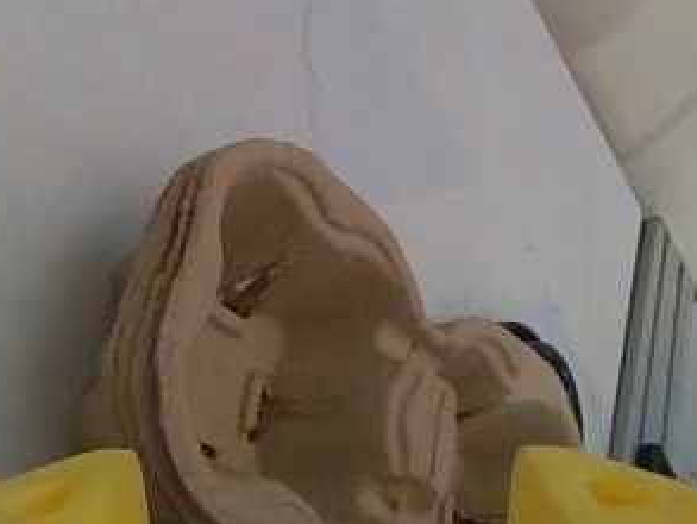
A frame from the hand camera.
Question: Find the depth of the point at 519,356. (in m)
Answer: 0.344

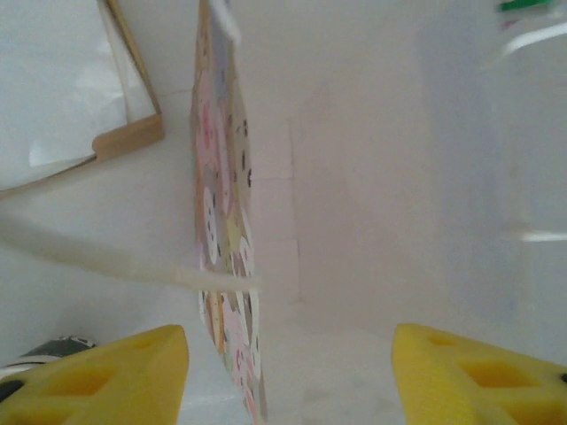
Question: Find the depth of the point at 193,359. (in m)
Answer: 0.347

